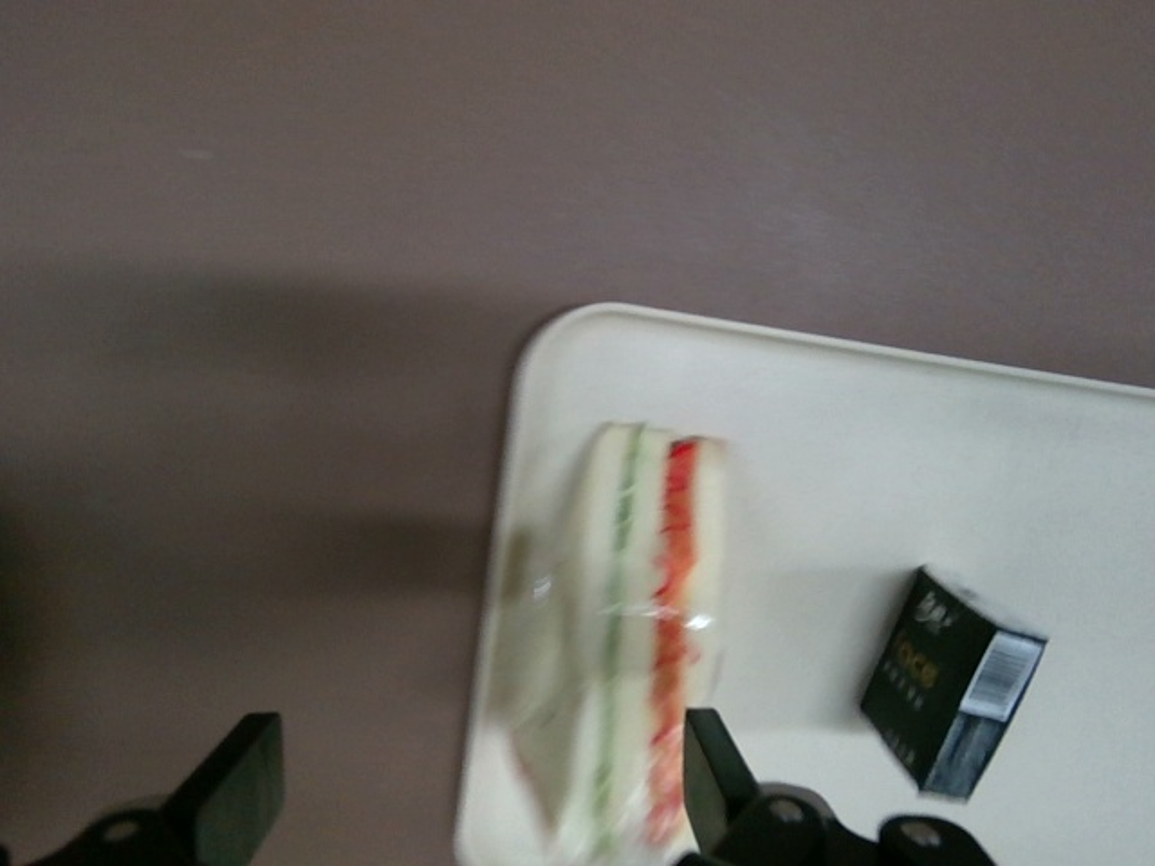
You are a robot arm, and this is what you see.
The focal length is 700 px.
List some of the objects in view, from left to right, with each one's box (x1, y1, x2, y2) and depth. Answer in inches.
- white tray: [457, 305, 1155, 866]; 11.5 in
- wrapped sandwich: [514, 424, 724, 866]; 9.1 in
- small black box: [861, 567, 1047, 799]; 10.8 in

